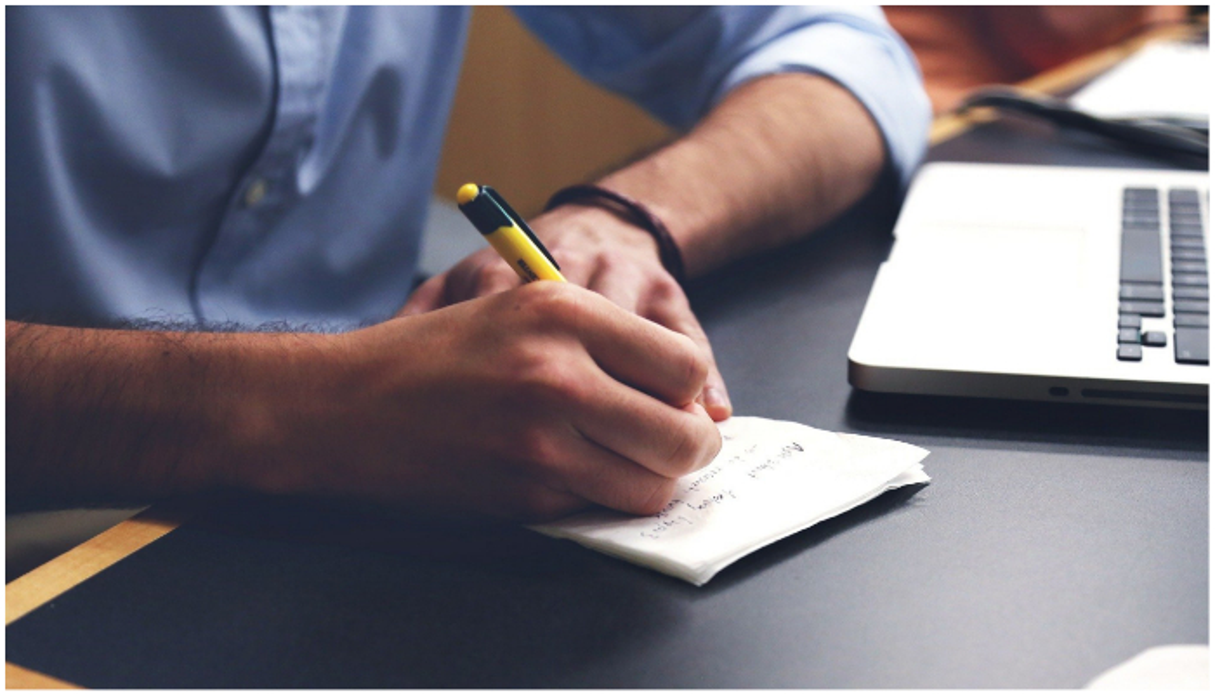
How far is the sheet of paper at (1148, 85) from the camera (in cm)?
108.6
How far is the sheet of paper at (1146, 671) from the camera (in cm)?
31.2
